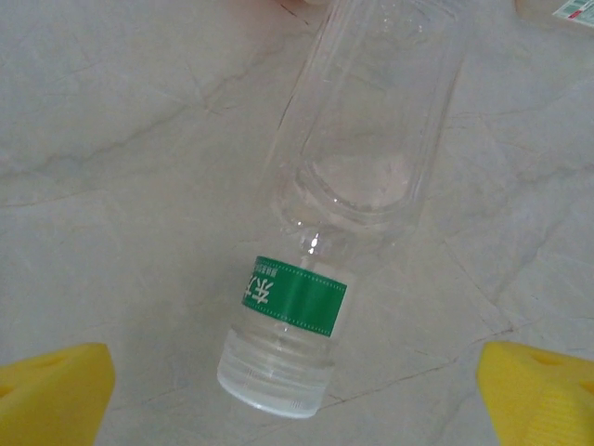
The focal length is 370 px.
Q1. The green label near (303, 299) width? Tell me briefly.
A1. 0.018 m wide.

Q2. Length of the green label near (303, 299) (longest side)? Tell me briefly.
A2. around 0.032 m

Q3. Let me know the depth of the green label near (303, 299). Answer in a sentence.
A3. The camera is 0.121 m from the green label near (303, 299).

